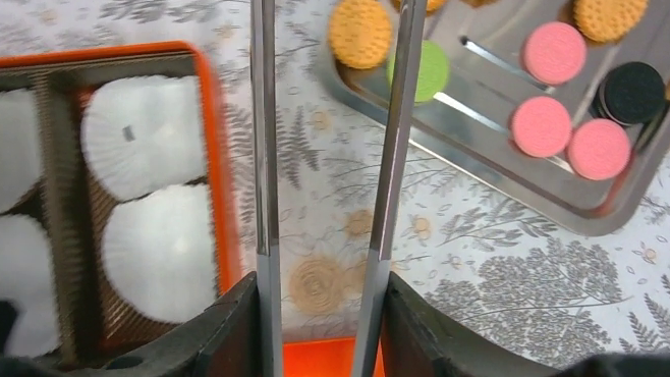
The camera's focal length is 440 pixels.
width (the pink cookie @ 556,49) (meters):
0.045
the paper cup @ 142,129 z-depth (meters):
0.324
